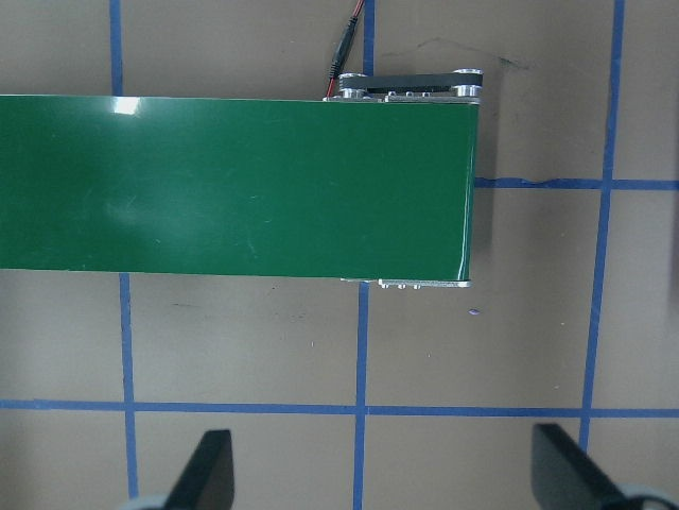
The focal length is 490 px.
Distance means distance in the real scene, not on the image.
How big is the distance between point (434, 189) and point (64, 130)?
316 mm

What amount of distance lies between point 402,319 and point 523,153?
0.206 metres

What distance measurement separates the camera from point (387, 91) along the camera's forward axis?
1.414ft

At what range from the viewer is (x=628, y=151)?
486 mm

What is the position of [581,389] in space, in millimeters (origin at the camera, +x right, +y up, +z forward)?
(254, -144, 523)

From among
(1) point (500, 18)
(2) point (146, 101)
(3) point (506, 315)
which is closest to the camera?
(2) point (146, 101)

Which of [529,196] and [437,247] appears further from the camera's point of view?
[529,196]

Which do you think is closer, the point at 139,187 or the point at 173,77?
the point at 139,187

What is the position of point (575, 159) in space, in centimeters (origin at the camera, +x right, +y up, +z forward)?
(23.0, 9.4, 48.7)

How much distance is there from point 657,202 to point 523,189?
0.137 m

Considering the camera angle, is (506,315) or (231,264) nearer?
(231,264)

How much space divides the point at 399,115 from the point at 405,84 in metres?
0.033

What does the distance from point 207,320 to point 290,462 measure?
18.1 centimetres

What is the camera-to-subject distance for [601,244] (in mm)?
500

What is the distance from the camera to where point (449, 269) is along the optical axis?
16.88 inches

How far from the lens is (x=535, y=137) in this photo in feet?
1.588

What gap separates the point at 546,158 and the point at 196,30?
14.27 inches

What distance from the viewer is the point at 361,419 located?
0.527 m

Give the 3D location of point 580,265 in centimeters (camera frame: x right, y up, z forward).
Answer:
(24.3, -1.1, 50.3)

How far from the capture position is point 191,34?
0.468 m

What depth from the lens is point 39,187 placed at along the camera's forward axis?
0.416 metres

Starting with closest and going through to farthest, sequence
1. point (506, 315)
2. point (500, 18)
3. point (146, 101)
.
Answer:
point (146, 101) → point (500, 18) → point (506, 315)

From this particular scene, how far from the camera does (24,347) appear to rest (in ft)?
1.688
